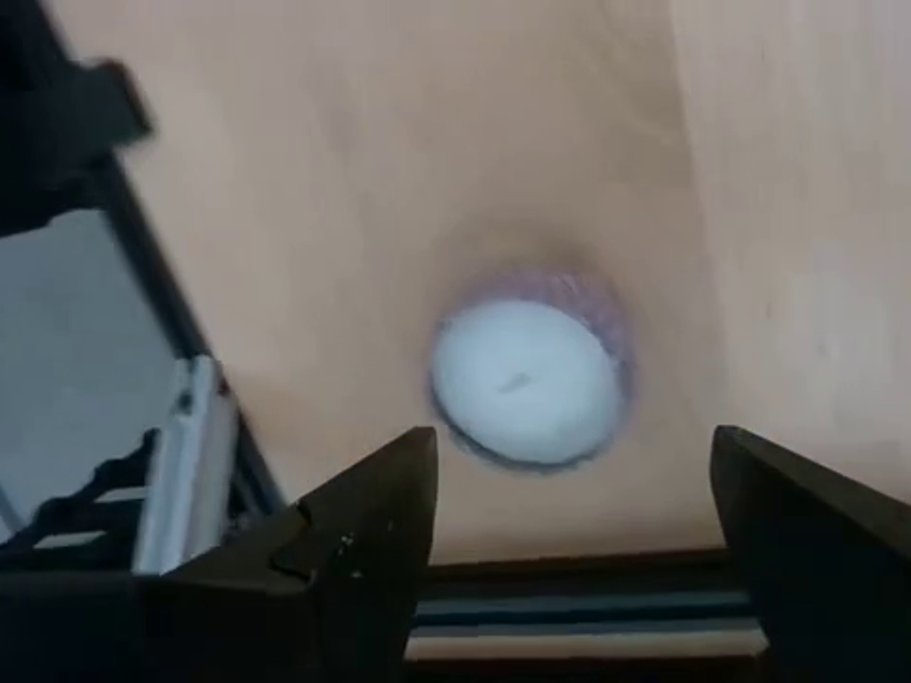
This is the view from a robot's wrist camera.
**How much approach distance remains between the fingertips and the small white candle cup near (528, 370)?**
about 6.9 centimetres

